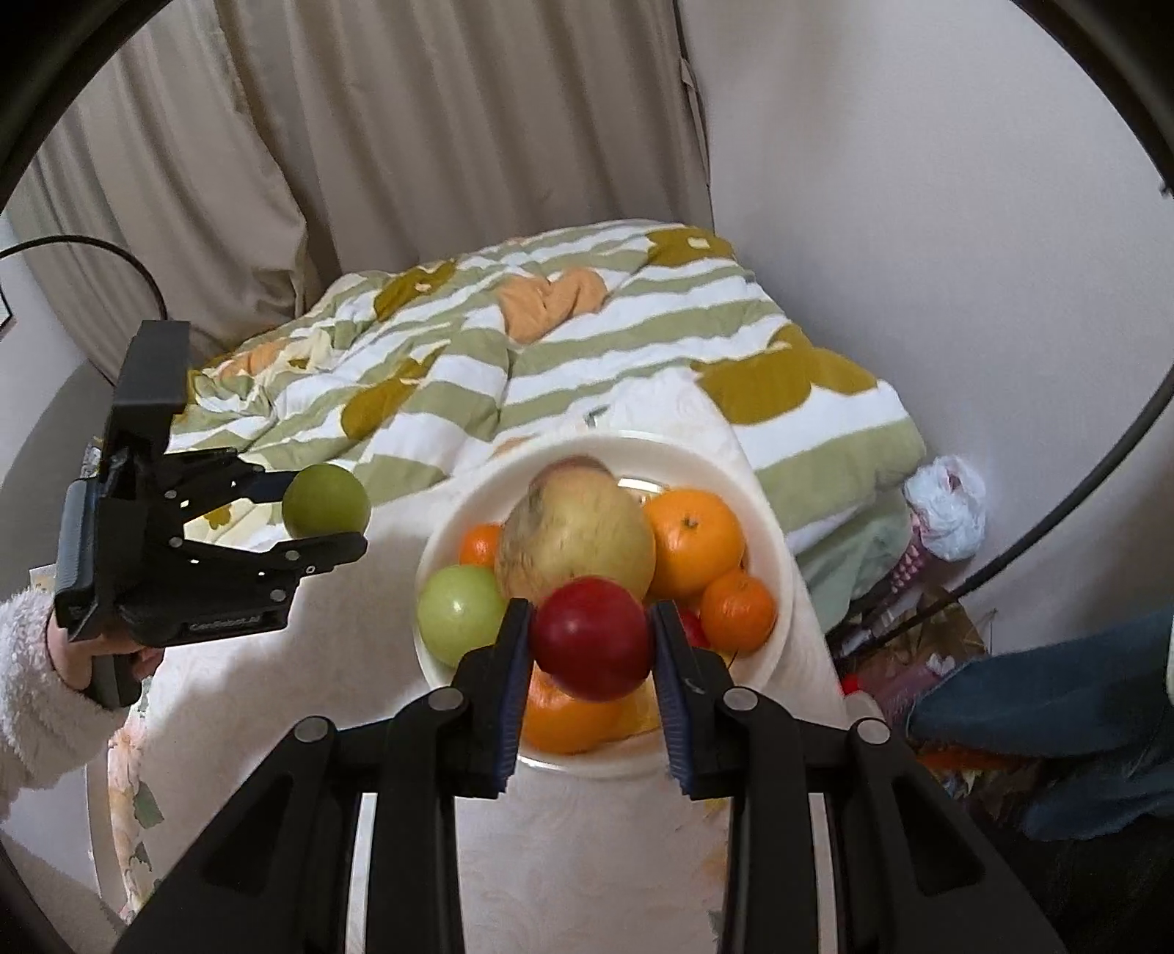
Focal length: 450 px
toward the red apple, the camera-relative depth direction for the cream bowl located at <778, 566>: closer
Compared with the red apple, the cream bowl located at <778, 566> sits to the right in the photo.
